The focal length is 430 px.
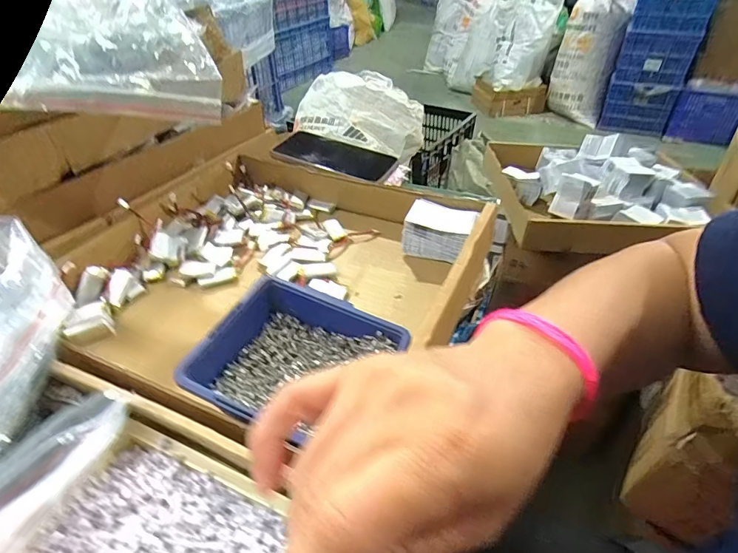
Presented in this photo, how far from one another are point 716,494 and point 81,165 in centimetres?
83.8

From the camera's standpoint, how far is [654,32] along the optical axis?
2.218 m

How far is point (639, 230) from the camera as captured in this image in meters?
0.689

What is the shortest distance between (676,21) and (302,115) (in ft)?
6.873

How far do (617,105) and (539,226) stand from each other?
89.22 inches

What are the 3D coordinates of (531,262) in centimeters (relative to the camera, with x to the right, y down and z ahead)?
(30.4, -2.7, 80.9)

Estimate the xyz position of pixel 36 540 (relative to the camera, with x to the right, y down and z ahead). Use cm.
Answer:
(-20.0, 15.9, 26.1)

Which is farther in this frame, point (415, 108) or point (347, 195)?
point (415, 108)

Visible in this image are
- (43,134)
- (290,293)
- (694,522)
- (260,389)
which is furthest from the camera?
(694,522)

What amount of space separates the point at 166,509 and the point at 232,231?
1.058 ft

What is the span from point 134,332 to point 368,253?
25.9 centimetres

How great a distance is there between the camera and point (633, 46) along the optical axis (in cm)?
224.4

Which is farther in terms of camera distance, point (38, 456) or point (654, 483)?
point (654, 483)

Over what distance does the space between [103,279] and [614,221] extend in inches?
28.60

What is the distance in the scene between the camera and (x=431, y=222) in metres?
0.516

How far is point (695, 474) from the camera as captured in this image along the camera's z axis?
550 millimetres

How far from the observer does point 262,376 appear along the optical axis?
33.9 centimetres

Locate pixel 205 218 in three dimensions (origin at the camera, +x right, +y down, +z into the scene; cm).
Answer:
(-20.8, -7.4, 54.9)

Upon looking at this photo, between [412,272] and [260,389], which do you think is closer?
[260,389]

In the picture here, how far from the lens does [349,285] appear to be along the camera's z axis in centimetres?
46.6

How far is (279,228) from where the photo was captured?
0.533m

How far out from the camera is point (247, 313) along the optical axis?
35.6 cm

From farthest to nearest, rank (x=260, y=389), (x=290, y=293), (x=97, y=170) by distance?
(x=97, y=170)
(x=290, y=293)
(x=260, y=389)
